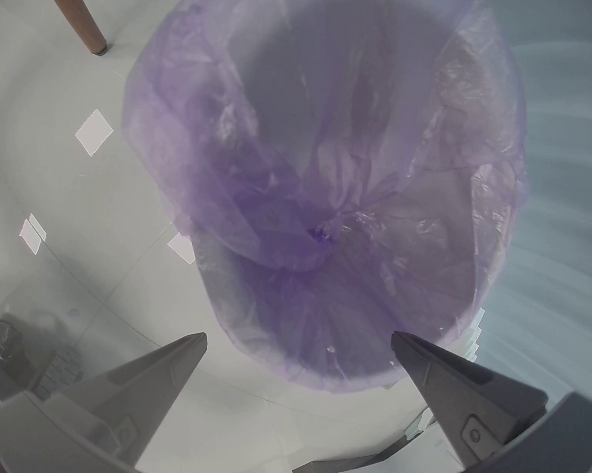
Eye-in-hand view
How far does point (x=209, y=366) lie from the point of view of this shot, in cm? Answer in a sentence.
In this image, the depth of point (x=209, y=366) is roughly 34.6 centimetres.
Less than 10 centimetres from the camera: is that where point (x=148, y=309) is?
No.
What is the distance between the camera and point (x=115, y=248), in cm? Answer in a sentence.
The distance from the camera to point (x=115, y=248) is 25.6 centimetres.
